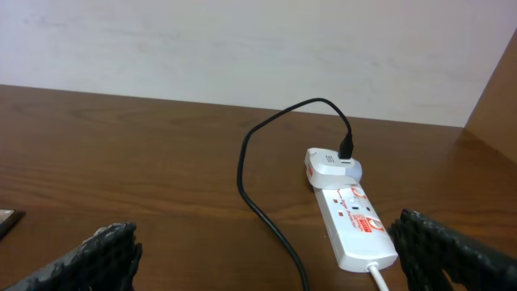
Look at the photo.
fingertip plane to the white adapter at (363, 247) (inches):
5.1
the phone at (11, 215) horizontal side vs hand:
left
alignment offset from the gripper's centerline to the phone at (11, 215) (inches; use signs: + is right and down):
(-10.4, 4.5)
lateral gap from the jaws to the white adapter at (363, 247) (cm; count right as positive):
11.1
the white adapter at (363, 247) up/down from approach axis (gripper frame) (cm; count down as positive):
13.9
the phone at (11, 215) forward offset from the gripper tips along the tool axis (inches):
5.8
